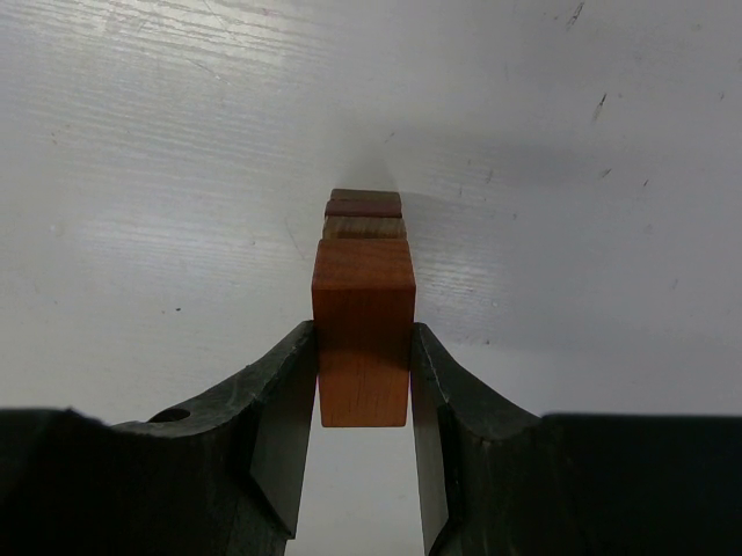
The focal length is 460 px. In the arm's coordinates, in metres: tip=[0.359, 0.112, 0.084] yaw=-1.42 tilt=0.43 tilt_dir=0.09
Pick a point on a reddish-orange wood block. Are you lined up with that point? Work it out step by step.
Reddish-orange wood block: pixel (364, 277)
Going straight down, the gripper lands at: (363, 332)
Gap right in the picture ~ 0.000 m
Gap up in the picture ~ 0.023 m
Picture right, in the arm's axes = (cos(yaw), sin(yaw)) = (cos(-1.42), sin(-1.42)) = (0.150, -0.989)
Picture up, in the arm's axes = (-sin(yaw), cos(yaw)) = (0.989, 0.150)
Move = gap right * picture right + gap up * picture up = 0.000 * (0.150, -0.989) + 0.023 * (0.989, 0.150) = (0.023, 0.003) m
Goal = tip + move = (0.359, 0.112) + (0.023, 0.003) = (0.382, 0.115) m
Length of the move = sqrt(0.023**2 + 0.003**2) = 0.023 m
Lined up (within 0.02 m)? 0.023 >= 0.02, so no
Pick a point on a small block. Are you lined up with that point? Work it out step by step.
Small block: pixel (339, 226)
Going straight down, the gripper lands at: (363, 332)
Gap right in the picture ~ -0.009 m
Gap up in the picture ~ 0.027 m
Picture right, in the arm's axes = (cos(yaw), sin(yaw)) = (cos(-1.42), sin(-1.42)) = (0.150, -0.989)
Picture up, in the arm's axes = (-sin(yaw), cos(yaw)) = (0.989, 0.150)
Move = gap right * picture right + gap up * picture up = -0.009 * (0.150, -0.989) + 0.027 * (0.989, 0.150) = (0.025, 0.013) m
Goal = tip + move = (0.359, 0.112) + (0.025, 0.013) = (0.384, 0.125) m
Length of the move = sqrt(0.025**2 + 0.013**2) = 0.028 m
Lined up (within 0.02 m)? 0.028 >= 0.02, so no
